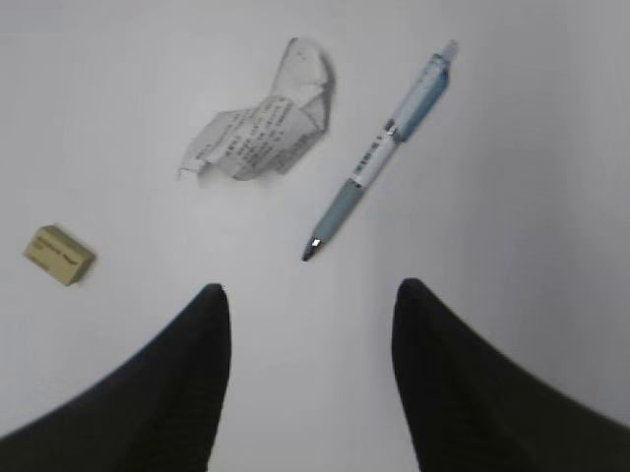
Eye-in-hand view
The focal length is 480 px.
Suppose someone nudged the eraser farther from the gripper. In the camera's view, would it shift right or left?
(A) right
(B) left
B

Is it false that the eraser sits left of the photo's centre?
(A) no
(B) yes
A

